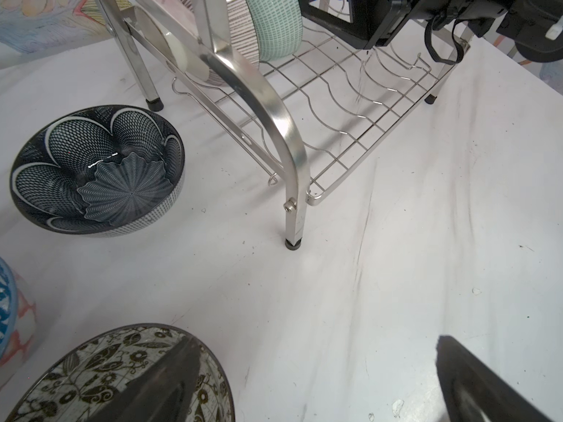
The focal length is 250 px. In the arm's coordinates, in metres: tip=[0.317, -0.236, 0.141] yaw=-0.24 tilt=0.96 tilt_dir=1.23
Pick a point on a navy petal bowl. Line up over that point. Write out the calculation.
Navy petal bowl: at (97, 170)
Where the gripper would land: (294, 352)
Error right in the picture ≈ -0.189 m
Error up in the picture ≈ 0.141 m
Picture right, in the arm's axes = (cos(yaw), sin(yaw)) = (cos(-0.24), sin(-0.24)) = (0.971, -0.238)
Picture up, in the arm's axes = (-sin(yaw), cos(yaw)) = (0.238, 0.971)
Move = error right · picture right + error up · picture up = -0.189 · (0.971, -0.238) + 0.141 · (0.238, 0.971) = (-0.150, 0.182) m
Target = tip + move = (0.317, -0.236) + (-0.150, 0.182) = (0.167, -0.054) m
Length of the move = √((-0.150)² + 0.182²) = 0.236 m
Lined up before the move (within 0.02 m)? 0.236 ≥ 0.02, so no
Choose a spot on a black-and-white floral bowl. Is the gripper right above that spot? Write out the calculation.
Black-and-white floral bowl: at (85, 374)
Where the gripper would land: (294, 352)
Error right in the picture ≈ -0.132 m
Error up in the picture ≈ -0.010 m
Picture right, in the arm's axes = (cos(yaw), sin(yaw)) = (cos(-0.24), sin(-0.24)) = (0.971, -0.238)
Picture up, in the arm's axes = (-sin(yaw), cos(yaw)) = (0.238, 0.971)
Move = error right · picture right + error up · picture up = -0.132 · (0.971, -0.238) + (-0.010) · (0.238, 0.971) = (-0.131, 0.022) m
Target = tip + move = (0.317, -0.236) + (-0.131, 0.022) = (0.186, -0.214) m
Length of the move = √((-0.131)² + 0.022²) = 0.133 m
Lined up (within 0.02 m)? 0.133 ≥ 0.02, so no
